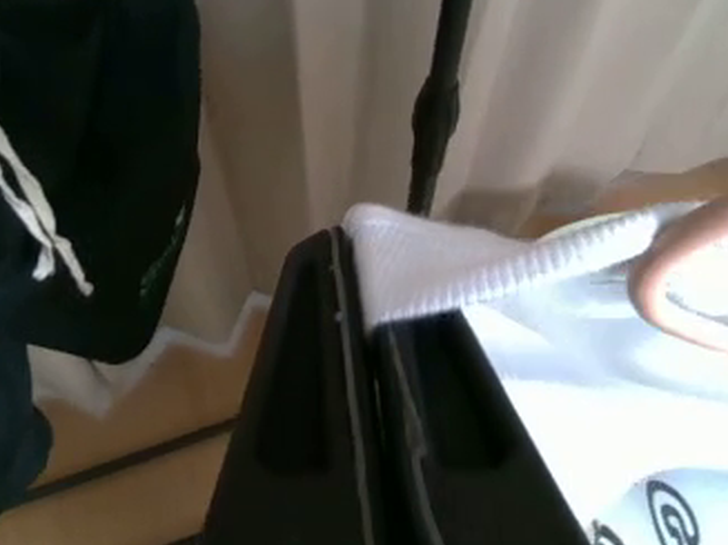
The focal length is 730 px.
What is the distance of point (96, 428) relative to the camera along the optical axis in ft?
3.892

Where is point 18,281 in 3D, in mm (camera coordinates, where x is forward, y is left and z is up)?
(432, 215, -5)

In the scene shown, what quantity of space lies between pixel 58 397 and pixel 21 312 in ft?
2.284

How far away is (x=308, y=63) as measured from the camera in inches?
30.77

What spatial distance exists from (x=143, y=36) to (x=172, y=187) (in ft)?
0.480

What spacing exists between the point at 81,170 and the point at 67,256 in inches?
2.75

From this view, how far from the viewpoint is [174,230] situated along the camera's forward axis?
68.2 centimetres

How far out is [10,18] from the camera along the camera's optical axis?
38.0 centimetres

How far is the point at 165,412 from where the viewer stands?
1.213m

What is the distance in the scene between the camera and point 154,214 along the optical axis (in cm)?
60.8

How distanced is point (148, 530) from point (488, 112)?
32.02 inches

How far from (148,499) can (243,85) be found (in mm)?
711

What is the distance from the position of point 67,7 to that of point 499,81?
60.1 cm

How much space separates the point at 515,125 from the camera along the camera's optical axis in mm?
987

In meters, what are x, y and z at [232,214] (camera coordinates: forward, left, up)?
(0.997, 0.185, 0.081)

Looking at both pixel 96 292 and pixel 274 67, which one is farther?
pixel 274 67

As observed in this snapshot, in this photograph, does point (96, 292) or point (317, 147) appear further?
point (317, 147)

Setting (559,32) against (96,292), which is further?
(559,32)

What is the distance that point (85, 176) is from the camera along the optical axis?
0.504 meters

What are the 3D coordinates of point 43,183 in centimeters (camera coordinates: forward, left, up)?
(43.8, 20.2, 5.6)

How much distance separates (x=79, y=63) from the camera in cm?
46.2
